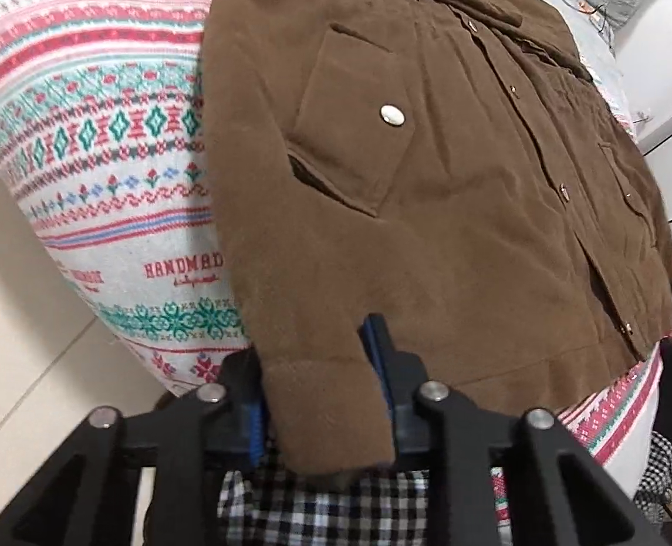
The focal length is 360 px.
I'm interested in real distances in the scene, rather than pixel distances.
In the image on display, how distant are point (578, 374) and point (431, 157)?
15.6 centimetres

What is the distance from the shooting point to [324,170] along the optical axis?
159 millimetres

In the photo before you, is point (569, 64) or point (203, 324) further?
point (569, 64)

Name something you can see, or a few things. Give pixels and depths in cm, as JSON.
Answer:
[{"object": "patterned bed cover", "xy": [88, 112], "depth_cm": 12.9}, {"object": "large brown corduroy jacket", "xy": [428, 171], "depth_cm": 18.3}]

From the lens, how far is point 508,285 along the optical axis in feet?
0.581

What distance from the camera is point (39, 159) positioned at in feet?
0.411

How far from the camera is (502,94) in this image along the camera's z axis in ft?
0.797

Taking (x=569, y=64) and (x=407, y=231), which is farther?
(x=569, y=64)

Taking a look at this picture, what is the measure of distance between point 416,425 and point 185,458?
5.0 cm

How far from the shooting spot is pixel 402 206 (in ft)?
0.564

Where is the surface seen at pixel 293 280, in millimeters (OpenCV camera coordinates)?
(-12, 2, 103)

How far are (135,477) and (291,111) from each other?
16.2 centimetres

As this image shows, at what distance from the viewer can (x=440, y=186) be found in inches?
7.21

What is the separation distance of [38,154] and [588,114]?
19.66 inches

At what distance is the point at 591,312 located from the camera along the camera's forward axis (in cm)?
19.4

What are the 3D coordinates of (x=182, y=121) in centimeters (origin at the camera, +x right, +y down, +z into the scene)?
(-7.1, -6.9, 14.6)

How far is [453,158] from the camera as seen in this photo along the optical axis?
19.0 centimetres

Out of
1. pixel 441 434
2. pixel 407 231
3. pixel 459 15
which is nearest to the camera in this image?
pixel 441 434
